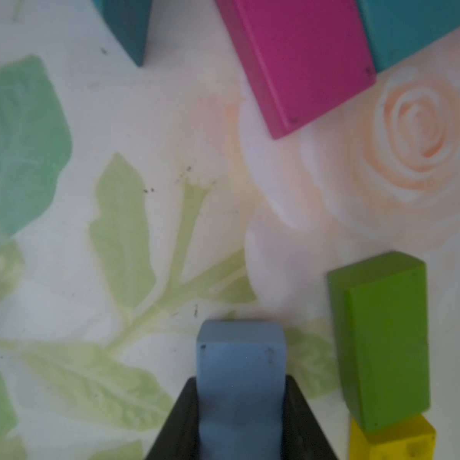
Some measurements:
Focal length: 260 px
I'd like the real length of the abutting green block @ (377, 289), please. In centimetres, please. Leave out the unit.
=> 6.4
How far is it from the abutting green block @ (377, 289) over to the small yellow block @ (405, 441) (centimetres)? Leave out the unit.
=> 6.5
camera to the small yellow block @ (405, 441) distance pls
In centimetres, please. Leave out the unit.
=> 10.4
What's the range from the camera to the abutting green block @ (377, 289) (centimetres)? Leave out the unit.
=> 8.9
